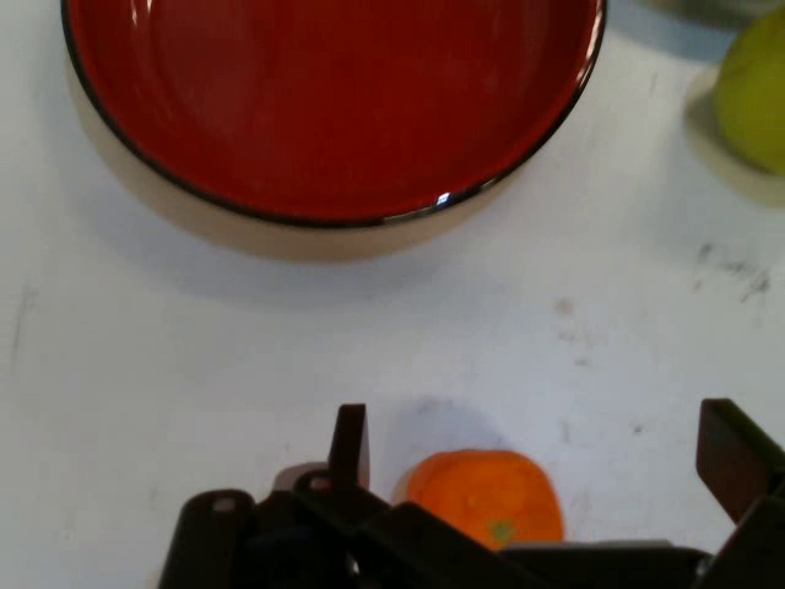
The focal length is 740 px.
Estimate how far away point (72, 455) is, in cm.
31.3
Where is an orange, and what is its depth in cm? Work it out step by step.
Pixel: (488, 493)
Edges: (405, 500), (557, 500)
Size in the image = 557 - 405 = 152 px
Actual size ≈ 5.7 cm
Depth = focal length · actual size / size in the image = 740 · 5.7 / 152 = 27.8 cm
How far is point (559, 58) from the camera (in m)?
0.345
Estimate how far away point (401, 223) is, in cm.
34.7
